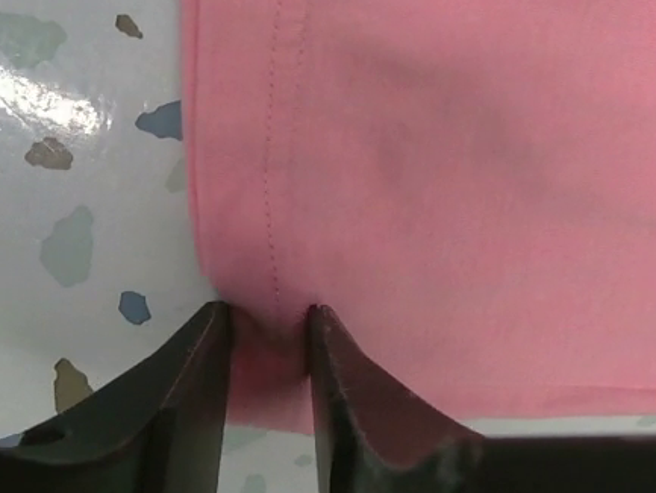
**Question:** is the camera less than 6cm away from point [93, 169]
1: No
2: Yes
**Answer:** 1

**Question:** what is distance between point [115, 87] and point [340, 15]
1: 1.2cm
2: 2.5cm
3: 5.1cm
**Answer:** 3

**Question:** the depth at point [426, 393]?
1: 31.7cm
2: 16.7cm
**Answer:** 2

